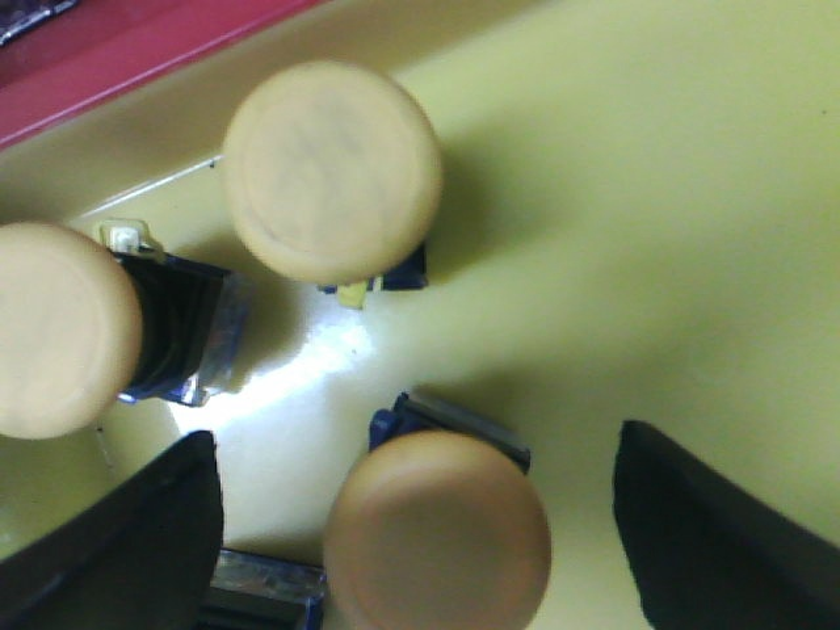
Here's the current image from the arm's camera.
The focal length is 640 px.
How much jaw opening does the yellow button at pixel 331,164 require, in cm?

approx. 3.8 centimetres

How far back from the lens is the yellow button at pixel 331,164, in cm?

approx. 11.3 centimetres

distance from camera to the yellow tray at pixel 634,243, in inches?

approx. 7.2 inches

